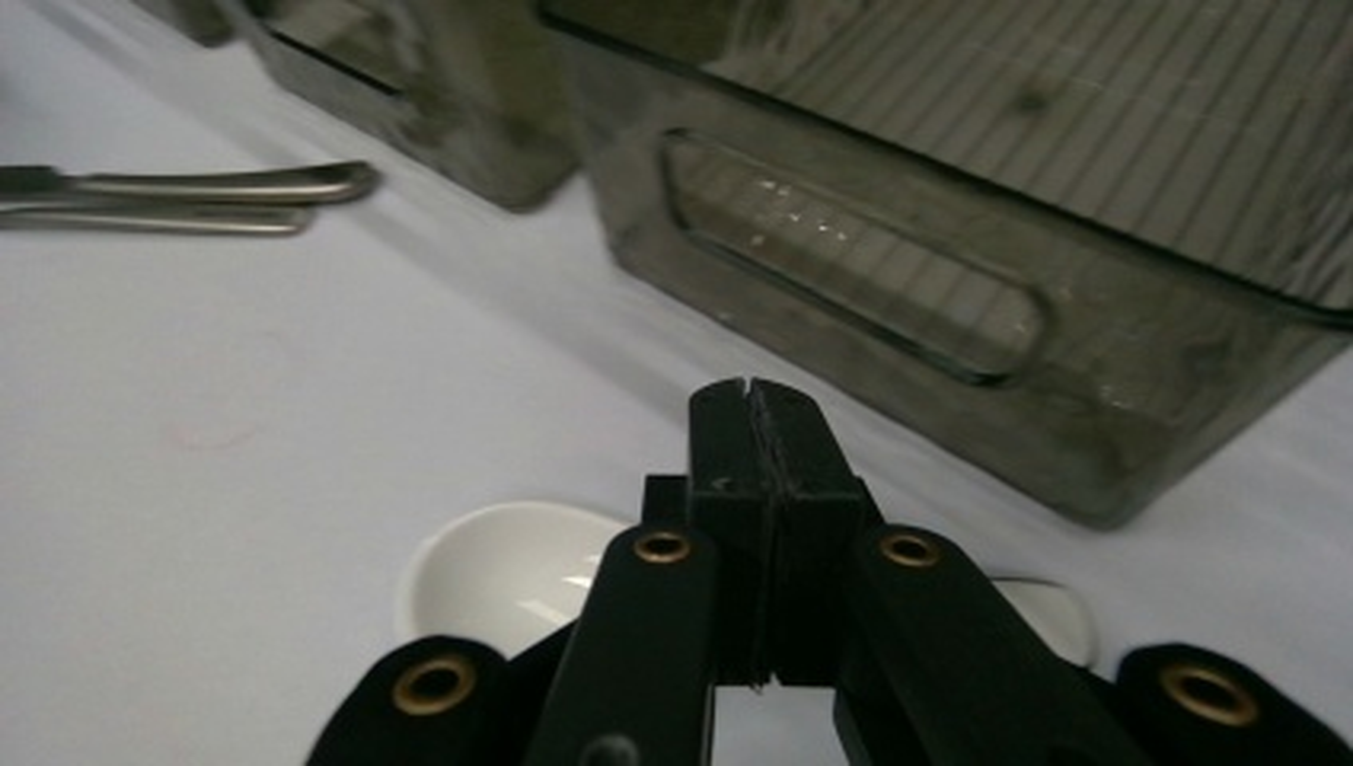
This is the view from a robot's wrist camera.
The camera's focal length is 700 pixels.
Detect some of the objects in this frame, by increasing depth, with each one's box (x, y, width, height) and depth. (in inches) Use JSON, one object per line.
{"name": "clear gray plastic bin", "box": [542, 0, 811, 527], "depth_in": 4.0}
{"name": "white ceramic spoon", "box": [396, 501, 702, 166], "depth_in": 5.9}
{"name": "clear gray plastic bin", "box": [223, 0, 355, 211], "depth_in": 7.3}
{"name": "silver metal knife", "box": [0, 163, 380, 41], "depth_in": 9.0}

